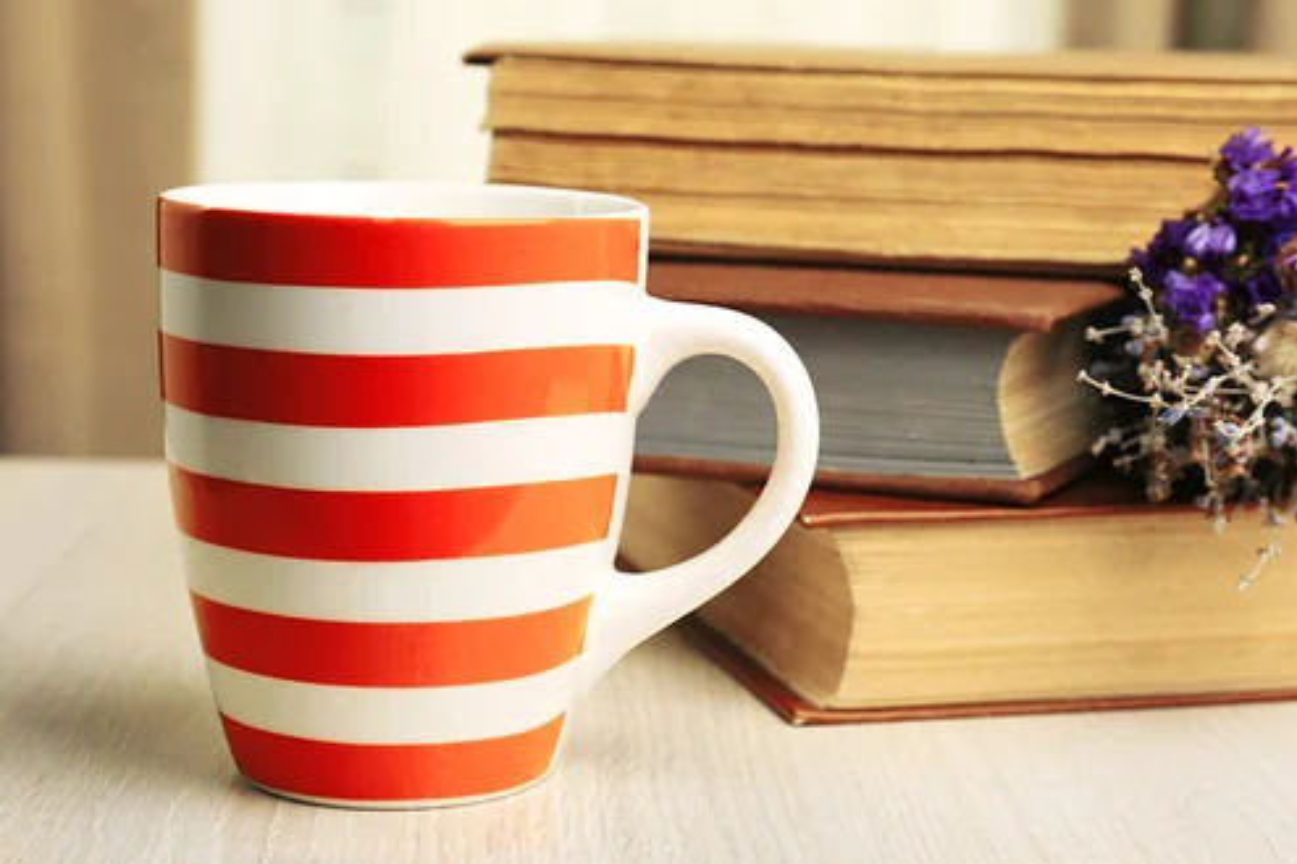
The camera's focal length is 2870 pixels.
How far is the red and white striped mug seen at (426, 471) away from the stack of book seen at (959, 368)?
about 12.9 cm

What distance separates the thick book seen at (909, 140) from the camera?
about 60.7 cm

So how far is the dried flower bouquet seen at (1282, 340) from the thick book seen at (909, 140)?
about 9.7 cm

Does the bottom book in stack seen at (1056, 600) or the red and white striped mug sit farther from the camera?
the bottom book in stack

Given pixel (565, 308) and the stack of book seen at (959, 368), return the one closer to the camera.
pixel (565, 308)

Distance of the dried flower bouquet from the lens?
about 55.6 cm

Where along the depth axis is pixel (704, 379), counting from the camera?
about 58.5 cm

